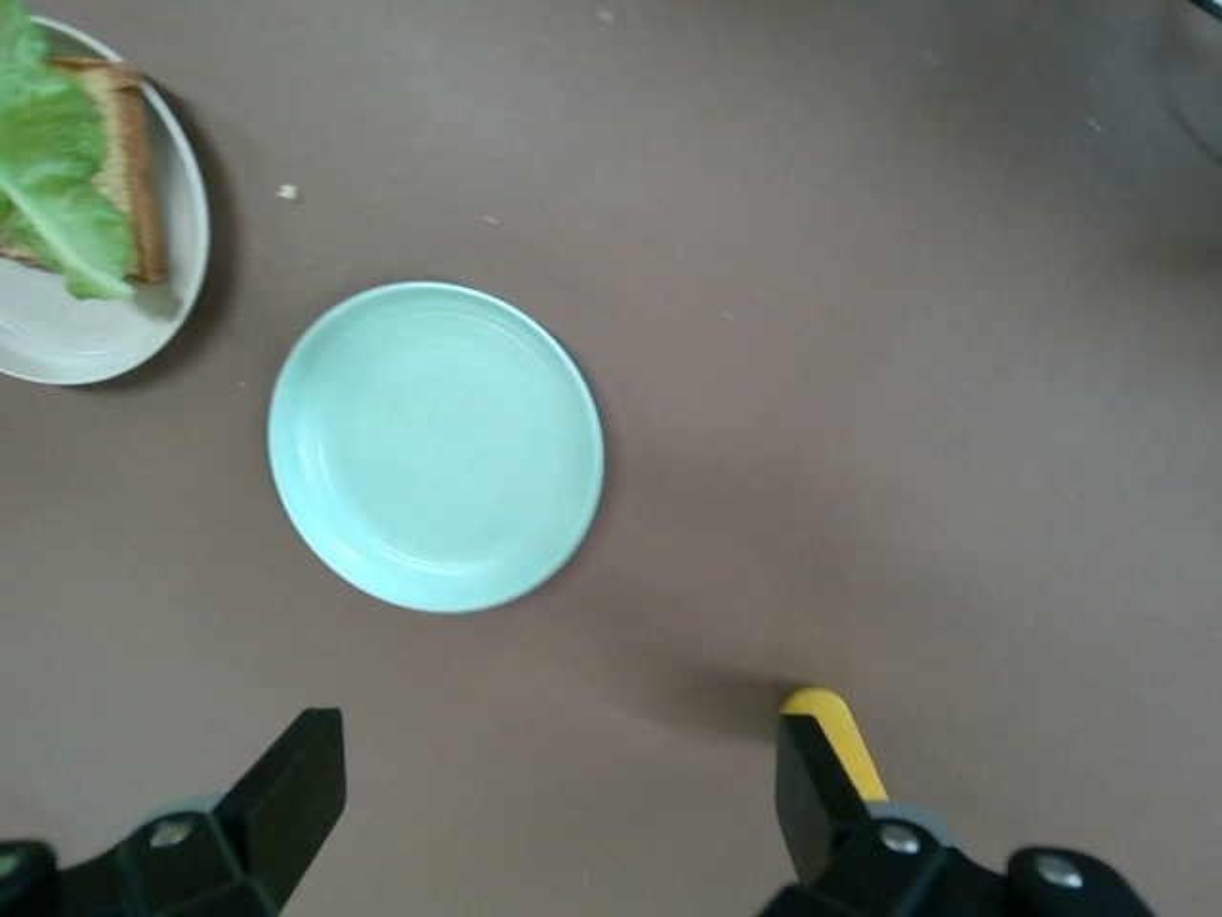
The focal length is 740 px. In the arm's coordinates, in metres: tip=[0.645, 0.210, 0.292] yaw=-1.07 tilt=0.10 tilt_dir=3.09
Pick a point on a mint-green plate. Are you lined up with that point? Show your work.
Mint-green plate: at (434, 434)
Going straight down, the gripper lands at: (618, 462)
Gap right in the picture ~ -0.113 m
Gap up in the picture ~ 0.019 m
Picture right, in the arm's axes = (cos(yaw), sin(yaw)) = (cos(-1.07), sin(-1.07)) = (0.480, -0.877)
Picture up, in the arm's axes = (-sin(yaw), cos(yaw)) = (0.877, 0.480)
Move = gap right * picture right + gap up * picture up = -0.113 * (0.480, -0.877) + 0.019 * (0.877, 0.480) = (-0.038, 0.108) m
Target = tip + move = (0.645, 0.210) + (-0.038, 0.108) = (0.607, 0.318) m
Length of the move = sqrt((-0.038)**2 + 0.108**2) = 0.114 m
Lined up (within 0.02 m)? 0.114 >= 0.02, so no
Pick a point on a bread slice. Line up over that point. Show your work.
Bread slice: at (111, 81)
Going straight down, the gripper lands at: (618, 462)
Gap right in the picture ~ -0.264 m
Gap up in the picture ~ 0.215 m
Picture right, in the arm's axes = (cos(yaw), sin(yaw)) = (cos(-1.07), sin(-1.07)) = (0.480, -0.877)
Picture up, in the arm's axes = (-sin(yaw), cos(yaw)) = (0.877, 0.480)
Move = gap right * picture right + gap up * picture up = -0.264 * (0.480, -0.877) + 0.215 * (0.877, 0.480) = (0.062, 0.335) m
Target = tip + move = (0.645, 0.210) + (0.062, 0.335) = (0.707, 0.545) m
Length of the move = sqrt(0.062**2 + 0.335**2) = 0.341 m
Lined up before the move (within 0.02 m)? 0.341 >= 0.02, so no
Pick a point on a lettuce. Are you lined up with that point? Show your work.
Lettuce: at (52, 138)
Going straight down, the gripper lands at: (618, 462)
Gap right in the picture ~ -0.289 m
Gap up in the picture ~ 0.184 m
Picture right, in the arm's axes = (cos(yaw), sin(yaw)) = (cos(-1.07), sin(-1.07)) = (0.480, -0.877)
Picture up, in the arm's axes = (-sin(yaw), cos(yaw)) = (0.877, 0.480)
Move = gap right * picture right + gap up * picture up = -0.289 * (0.480, -0.877) + 0.184 * (0.877, 0.480) = (0.023, 0.342) m
Target = tip + move = (0.645, 0.210) + (0.023, 0.342) = (0.668, 0.552) m
Length of the move = sqrt(0.023**2 + 0.342**2) = 0.343 m
Lined up (within 0.02 m)? 0.343 >= 0.02, so no
